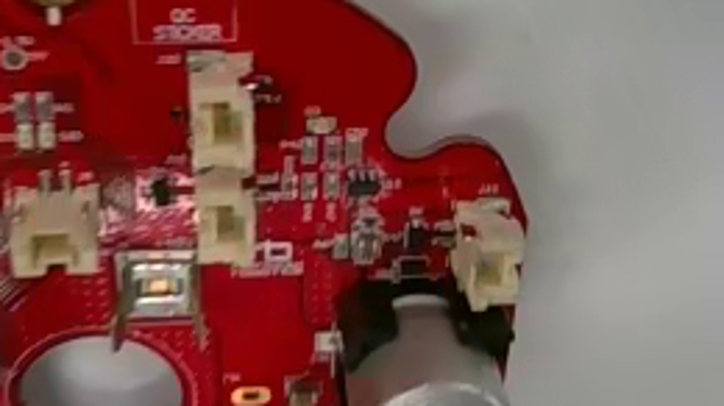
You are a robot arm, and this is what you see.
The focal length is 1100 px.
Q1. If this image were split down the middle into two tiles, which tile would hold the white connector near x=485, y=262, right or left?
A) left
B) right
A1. B

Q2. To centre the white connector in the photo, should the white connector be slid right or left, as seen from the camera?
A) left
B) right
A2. A

